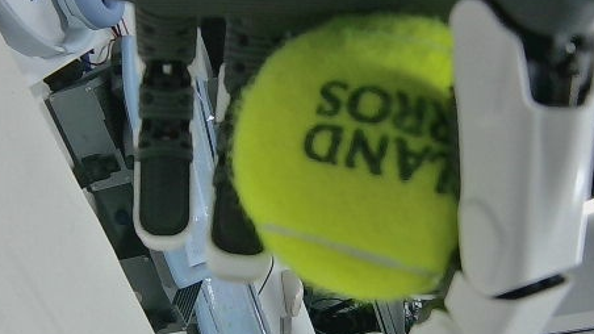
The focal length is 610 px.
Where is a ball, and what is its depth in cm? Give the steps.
Pixel: (346, 157)
Opposite edges: (338, 18), (349, 297)
Span in pixels = sqrt((349 - 338)**2 + (297 - 18)**2) = 279 px
Physical span ~ 5.1 cm
Distance = focal length * physical span / span in pixels = 610 * 5.1 / 279 = 11.2 cm
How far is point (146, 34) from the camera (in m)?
0.15
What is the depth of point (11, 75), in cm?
50.3
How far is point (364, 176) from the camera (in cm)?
10.1
